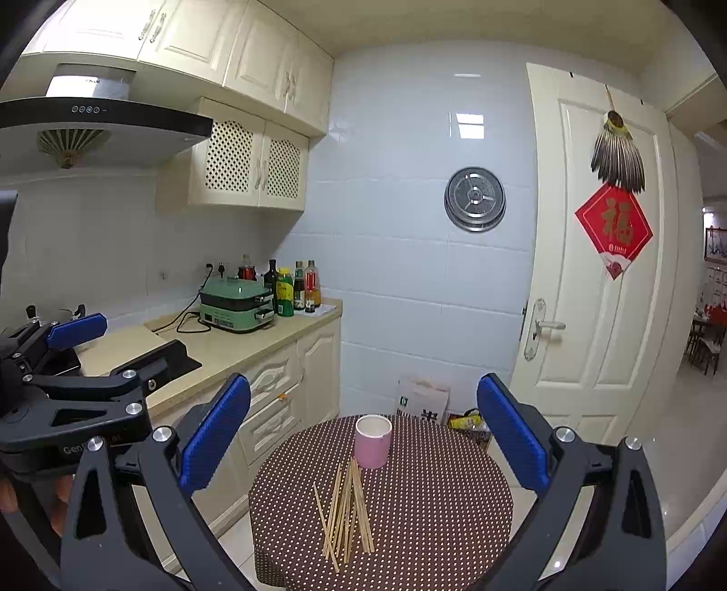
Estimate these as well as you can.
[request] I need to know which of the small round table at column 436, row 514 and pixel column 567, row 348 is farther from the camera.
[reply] pixel column 567, row 348
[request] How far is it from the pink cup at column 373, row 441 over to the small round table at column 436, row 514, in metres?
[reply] 0.228 metres
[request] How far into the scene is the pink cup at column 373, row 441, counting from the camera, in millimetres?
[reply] 569 millimetres
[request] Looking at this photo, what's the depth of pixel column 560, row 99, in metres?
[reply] 0.644 metres
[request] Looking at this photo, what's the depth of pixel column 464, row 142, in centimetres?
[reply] 104.9 centimetres
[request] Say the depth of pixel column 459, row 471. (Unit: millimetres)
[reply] 570 millimetres
